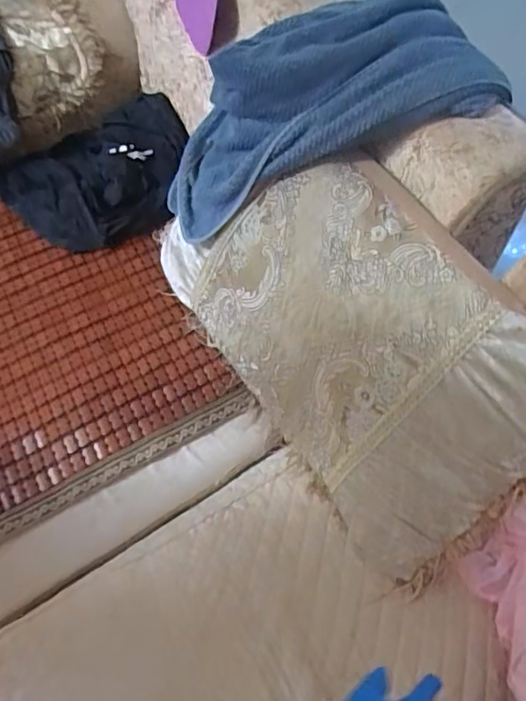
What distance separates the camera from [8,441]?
2.882 ft

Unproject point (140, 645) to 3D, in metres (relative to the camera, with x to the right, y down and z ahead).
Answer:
(-0.156, 0.383, 0.755)

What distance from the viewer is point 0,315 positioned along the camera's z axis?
3.258ft

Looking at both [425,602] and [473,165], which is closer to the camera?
[473,165]

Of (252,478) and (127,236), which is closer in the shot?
(252,478)

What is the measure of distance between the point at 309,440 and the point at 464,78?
1.683 feet

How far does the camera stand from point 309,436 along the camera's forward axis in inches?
30.37

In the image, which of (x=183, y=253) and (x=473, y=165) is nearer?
(x=473, y=165)

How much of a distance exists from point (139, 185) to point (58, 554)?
25.75 inches

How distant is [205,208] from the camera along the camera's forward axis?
2.686ft

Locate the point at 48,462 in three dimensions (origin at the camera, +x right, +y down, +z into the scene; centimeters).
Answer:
(-31.5, 16.3, 86.2)

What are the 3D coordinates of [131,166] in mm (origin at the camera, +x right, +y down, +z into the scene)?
(-246, -353, 1061)

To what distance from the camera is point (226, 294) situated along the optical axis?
82.8 cm

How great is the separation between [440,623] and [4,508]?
24.99 inches

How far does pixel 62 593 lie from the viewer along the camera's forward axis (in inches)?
31.80

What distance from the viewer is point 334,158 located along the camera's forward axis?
2.406 ft

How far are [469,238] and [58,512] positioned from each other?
2.270 ft

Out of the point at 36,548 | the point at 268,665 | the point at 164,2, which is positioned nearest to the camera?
the point at 268,665

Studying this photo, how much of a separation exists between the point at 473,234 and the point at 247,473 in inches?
19.16

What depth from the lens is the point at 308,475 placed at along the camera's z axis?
84.0 centimetres

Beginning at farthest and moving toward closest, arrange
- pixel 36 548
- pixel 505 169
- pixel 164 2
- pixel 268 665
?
pixel 164 2 → pixel 36 548 → pixel 268 665 → pixel 505 169

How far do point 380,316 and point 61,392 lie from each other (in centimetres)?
53.8

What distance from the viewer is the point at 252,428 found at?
0.89 meters
